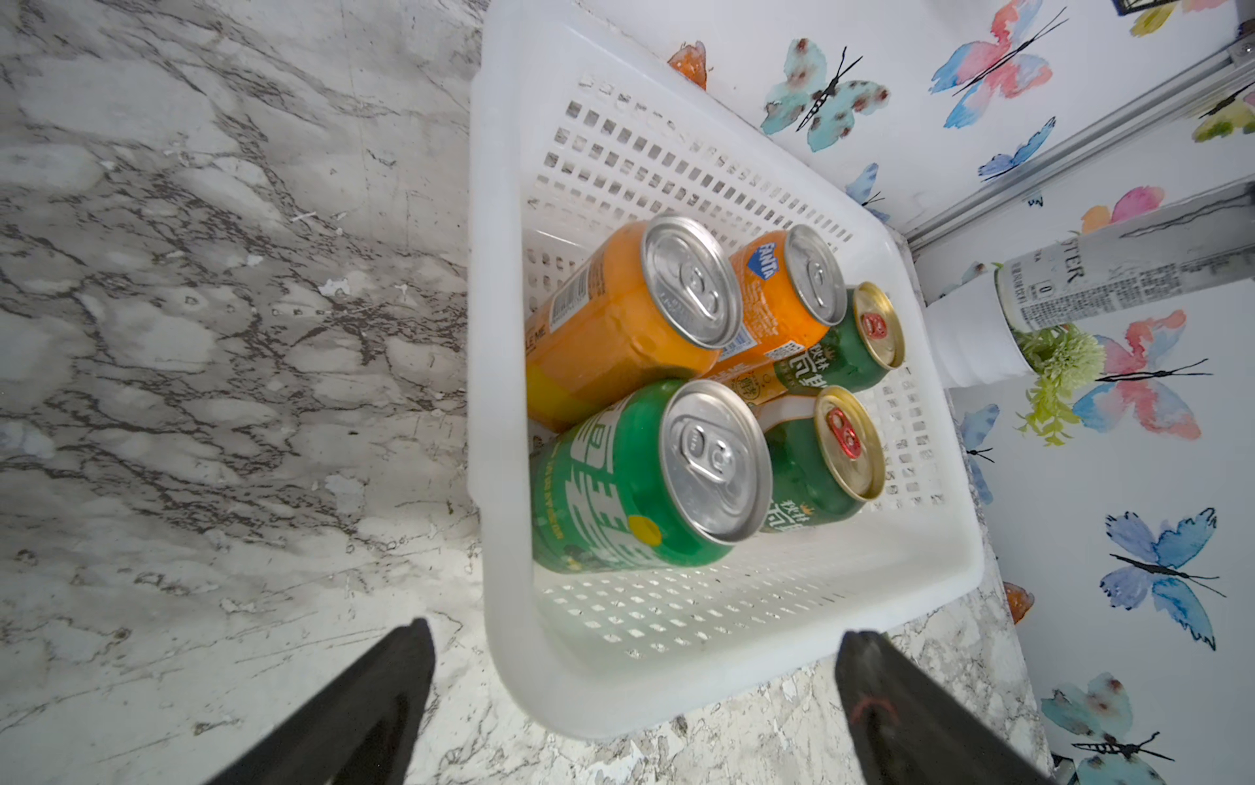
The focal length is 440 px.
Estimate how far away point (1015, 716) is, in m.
0.506
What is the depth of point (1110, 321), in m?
0.565
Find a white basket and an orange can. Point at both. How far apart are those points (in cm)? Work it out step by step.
White basket: pixel (603, 142), depth ≈ 24.0 cm
Orange can: pixel (786, 268), depth ≈ 22.1 cm
Gap across the image ≈ 11.6 cm
Depth gap = 24.0 - 22.1 = 1.9 cm
Total distance = sqrt(gap across the image^2 + depth gap^2) = sqrt(11.6^2 + 1.9^2) = 11.8 cm
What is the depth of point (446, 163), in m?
0.256
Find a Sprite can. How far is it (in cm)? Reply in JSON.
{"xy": [651, 483], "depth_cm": 13.6}
